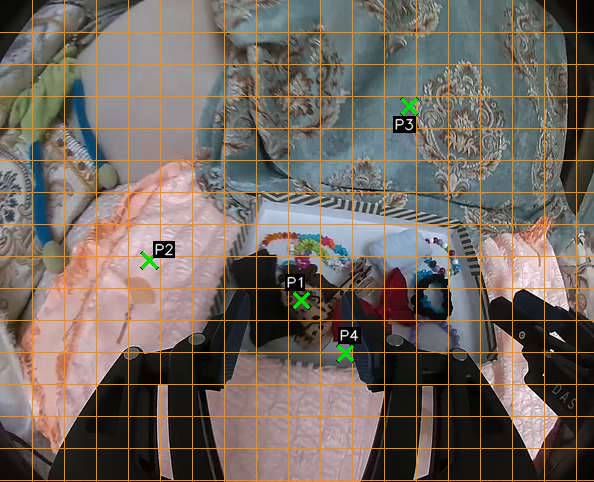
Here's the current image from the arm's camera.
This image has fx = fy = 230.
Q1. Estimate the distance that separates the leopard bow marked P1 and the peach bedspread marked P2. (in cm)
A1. 24.0 cm

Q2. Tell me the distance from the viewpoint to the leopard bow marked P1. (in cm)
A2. 21.8 cm

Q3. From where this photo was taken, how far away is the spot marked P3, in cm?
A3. 28.9 cm

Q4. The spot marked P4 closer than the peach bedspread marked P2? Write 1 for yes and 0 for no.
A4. 1

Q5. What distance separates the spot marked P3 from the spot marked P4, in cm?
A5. 36.9 cm

